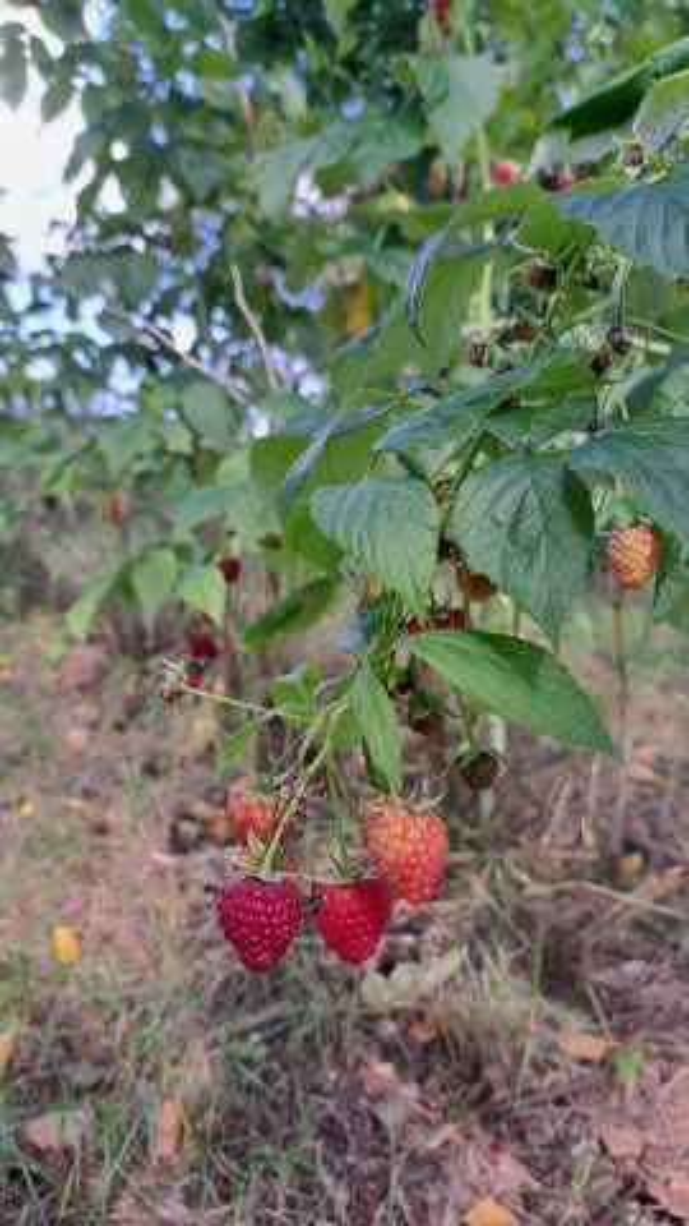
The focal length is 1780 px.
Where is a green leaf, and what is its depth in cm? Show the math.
Location: (483, 402)
Edge pixels: (376, 448), (580, 363)
Span in the image = sqrt((580 - 376)^2 + (448 - 363)^2) = 221 px
Real span ≈ 4.3 cm
Depth = focal length * real span / span in the image = 1780 * 4.3 / 221 = 34.6 cm
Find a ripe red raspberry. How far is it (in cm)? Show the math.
Location: (407, 846)
Edge pixels: (376, 798), (432, 895)
Span in the image = sqrt((432 - 376)^2 + (895 - 798)^2) = 112 px
Real span ≈ 2.3 cm
Depth = focal length * real span / span in the image = 1780 * 2.3 / 112 = 36.6 cm
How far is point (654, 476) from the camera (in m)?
0.326
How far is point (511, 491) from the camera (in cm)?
34.7
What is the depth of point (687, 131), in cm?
40.3
